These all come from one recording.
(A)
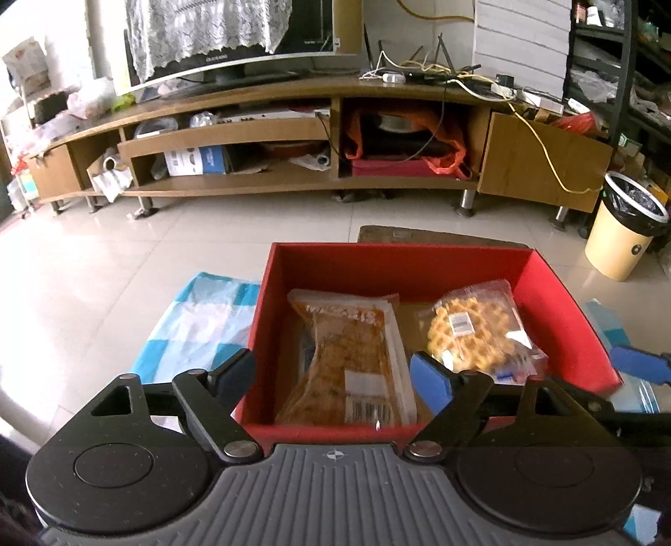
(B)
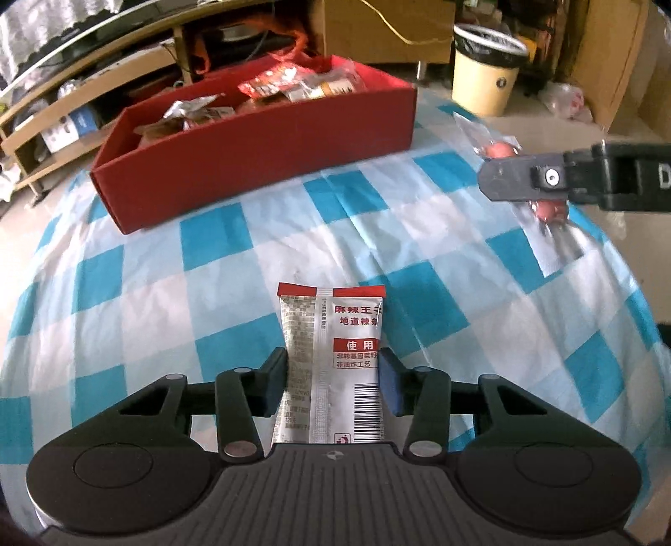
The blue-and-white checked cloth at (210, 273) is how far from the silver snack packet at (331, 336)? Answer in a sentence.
That's roughly 0.10 meters.

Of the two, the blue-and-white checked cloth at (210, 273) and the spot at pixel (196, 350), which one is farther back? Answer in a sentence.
The blue-and-white checked cloth at (210, 273), it's more distant.

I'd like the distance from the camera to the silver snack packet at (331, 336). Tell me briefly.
About 0.15 meters.

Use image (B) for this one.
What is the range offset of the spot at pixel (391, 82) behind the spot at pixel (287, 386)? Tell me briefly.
Around 0.11 meters, I think.

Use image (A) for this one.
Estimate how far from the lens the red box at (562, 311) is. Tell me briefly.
Somewhere near 0.24 meters.

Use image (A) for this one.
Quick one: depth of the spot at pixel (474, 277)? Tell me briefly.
About 0.30 meters.

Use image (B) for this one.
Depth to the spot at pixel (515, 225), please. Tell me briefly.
0.22 meters or so.

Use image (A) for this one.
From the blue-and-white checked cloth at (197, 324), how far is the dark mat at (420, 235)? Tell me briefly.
Somewhere around 0.32 meters.

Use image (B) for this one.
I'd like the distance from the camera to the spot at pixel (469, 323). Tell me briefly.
Looks like 0.18 meters.

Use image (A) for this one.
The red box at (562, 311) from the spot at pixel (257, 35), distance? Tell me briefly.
Around 0.98 meters.

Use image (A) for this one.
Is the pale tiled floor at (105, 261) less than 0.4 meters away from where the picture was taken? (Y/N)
N

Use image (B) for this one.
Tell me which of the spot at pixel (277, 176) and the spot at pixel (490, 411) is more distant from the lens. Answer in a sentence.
The spot at pixel (277, 176) is further away.

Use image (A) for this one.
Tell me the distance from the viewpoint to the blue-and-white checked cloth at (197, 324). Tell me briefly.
0.29 meters, roughly.

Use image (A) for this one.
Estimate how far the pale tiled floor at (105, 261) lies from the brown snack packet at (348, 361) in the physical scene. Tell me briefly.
Roughly 0.96 meters in a straight line.

